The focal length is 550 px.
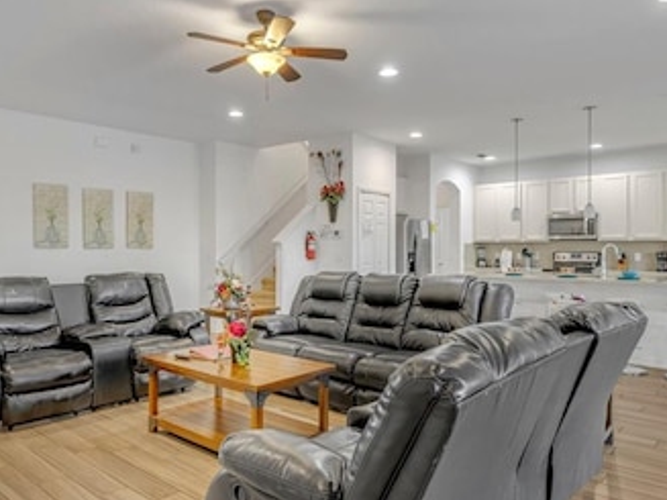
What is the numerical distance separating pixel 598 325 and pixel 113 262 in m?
6.10

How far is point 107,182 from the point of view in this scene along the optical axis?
684 centimetres

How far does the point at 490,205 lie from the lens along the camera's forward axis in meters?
9.80

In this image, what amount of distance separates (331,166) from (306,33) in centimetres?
351

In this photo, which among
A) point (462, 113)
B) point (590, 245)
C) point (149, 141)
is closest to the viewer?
point (462, 113)

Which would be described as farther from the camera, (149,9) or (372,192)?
(372,192)

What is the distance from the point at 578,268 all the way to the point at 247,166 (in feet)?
18.3

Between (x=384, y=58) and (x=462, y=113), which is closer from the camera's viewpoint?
(x=384, y=58)

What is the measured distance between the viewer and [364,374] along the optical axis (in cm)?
398

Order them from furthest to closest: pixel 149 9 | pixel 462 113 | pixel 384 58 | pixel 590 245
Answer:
pixel 590 245 > pixel 462 113 > pixel 384 58 > pixel 149 9

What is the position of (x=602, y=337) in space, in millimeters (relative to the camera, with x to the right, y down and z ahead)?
(1098, 359, 2248)

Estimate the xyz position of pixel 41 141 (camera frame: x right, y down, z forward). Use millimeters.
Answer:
(-3356, -1240, 6205)

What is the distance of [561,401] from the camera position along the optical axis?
2.18 meters

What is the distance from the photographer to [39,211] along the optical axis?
6.18m

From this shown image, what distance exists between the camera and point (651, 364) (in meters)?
5.83

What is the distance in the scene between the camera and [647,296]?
19.1ft

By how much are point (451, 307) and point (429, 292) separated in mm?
235

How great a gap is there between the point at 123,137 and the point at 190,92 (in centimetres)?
219

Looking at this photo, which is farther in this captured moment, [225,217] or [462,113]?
[225,217]

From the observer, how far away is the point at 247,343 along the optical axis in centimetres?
372

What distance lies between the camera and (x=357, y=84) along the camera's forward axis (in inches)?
195

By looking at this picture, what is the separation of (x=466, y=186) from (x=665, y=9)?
6349 mm

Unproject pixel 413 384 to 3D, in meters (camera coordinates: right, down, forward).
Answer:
(0.20, 0.34, 1.36)
